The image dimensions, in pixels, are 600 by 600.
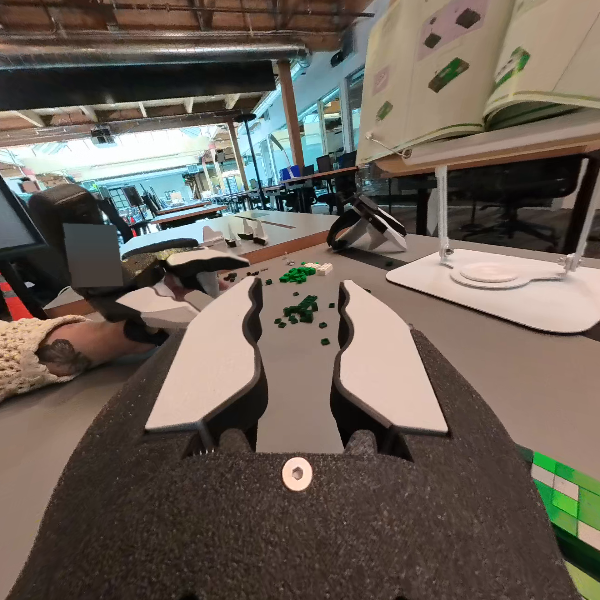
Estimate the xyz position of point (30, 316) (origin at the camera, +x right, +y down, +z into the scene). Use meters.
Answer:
(-1.160, 0.072, 1.084)

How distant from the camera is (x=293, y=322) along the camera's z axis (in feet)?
1.051

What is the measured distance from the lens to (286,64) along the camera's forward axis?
4505mm

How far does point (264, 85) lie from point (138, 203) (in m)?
3.213

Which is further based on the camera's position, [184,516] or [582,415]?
[582,415]

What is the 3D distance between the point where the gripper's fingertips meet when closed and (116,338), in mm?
265

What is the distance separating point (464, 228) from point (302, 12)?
4035mm

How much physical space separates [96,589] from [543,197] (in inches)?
100.00

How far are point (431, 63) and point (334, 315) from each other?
0.300m

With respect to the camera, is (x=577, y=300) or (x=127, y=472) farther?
(x=577, y=300)

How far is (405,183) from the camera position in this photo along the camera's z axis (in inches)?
75.85

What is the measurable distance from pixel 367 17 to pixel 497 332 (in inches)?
241.41

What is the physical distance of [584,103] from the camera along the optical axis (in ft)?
0.576

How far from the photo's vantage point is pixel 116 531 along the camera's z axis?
42 millimetres

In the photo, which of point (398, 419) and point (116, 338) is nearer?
point (398, 419)

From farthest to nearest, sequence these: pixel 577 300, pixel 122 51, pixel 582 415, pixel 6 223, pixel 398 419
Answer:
pixel 122 51 → pixel 6 223 → pixel 577 300 → pixel 582 415 → pixel 398 419

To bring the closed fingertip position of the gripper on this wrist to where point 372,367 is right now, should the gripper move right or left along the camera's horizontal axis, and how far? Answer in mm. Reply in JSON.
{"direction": "right", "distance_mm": 22}

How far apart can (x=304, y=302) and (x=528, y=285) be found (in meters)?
0.270

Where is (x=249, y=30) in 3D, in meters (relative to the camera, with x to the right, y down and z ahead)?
(-0.822, -4.356, 4.073)

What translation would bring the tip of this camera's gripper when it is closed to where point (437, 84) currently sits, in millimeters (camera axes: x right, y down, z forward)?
(149, -225, 130)

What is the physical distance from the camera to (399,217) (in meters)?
3.757

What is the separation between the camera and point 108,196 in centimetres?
332.0

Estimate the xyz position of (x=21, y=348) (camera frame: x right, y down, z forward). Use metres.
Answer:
(-0.307, 0.054, 0.278)

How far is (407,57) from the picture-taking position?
30.5 cm

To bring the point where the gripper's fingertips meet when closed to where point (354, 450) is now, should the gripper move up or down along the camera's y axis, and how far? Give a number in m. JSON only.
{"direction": "down", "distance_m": 0.043}

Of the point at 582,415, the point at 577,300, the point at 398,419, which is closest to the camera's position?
the point at 398,419

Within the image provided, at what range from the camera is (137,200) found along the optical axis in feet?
12.861
